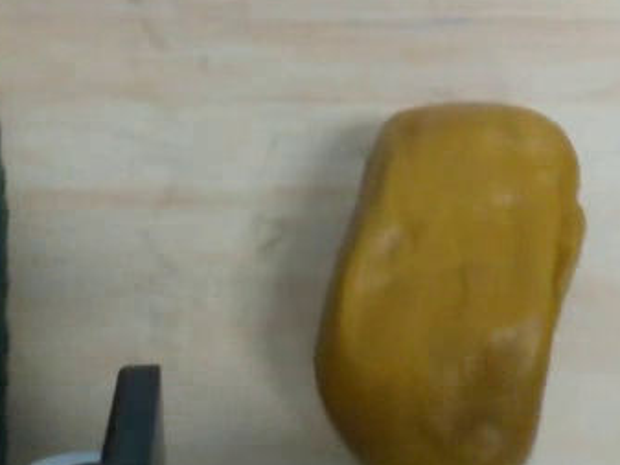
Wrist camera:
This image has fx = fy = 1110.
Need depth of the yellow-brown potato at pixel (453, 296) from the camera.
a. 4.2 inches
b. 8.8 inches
b.
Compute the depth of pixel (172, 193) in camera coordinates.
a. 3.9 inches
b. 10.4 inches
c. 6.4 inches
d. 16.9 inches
b.
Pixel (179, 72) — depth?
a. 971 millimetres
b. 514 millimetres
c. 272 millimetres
c.
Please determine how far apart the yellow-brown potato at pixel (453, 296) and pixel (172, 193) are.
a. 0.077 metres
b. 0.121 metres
a.
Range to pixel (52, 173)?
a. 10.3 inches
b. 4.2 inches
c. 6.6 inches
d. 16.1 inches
a.
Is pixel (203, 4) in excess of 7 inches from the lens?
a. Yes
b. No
a.
